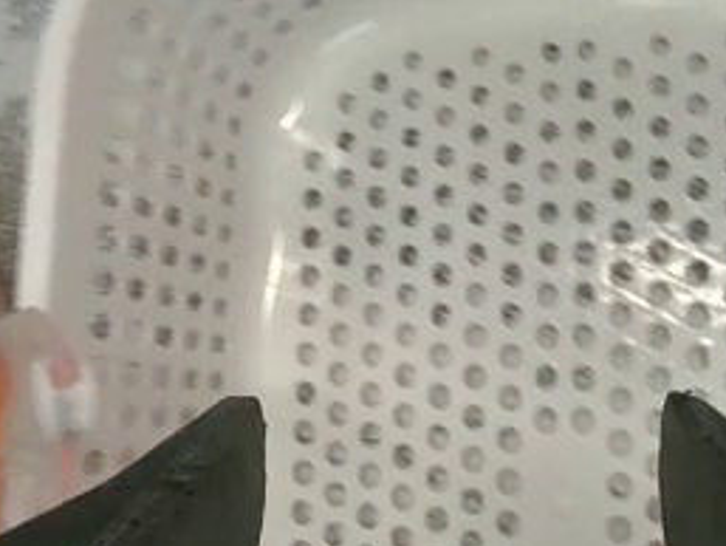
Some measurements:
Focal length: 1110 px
Under 24cm from the camera, the spot at (x=540, y=439)? Reply YES or NO.
NO

Report the depth value at the spot at (x=103, y=236). Measure in centimetres.
I'd say 30.1cm.

Depth of the spot at (x=213, y=142) from the viewer? Measure in centimetres.
Depth: 33.4cm.

Find the distance between the spot at (x=422, y=338) and the camera. Measure in centimetres.
Approximately 32.9cm.

From the camera, how far is the spot at (x=484, y=422)? Measure in centimetres.
The depth is 32.0cm.

Please tell me the depth of the spot at (x=665, y=241) as seen from the camera. Measure in centimetres.
30.6cm, roughly.

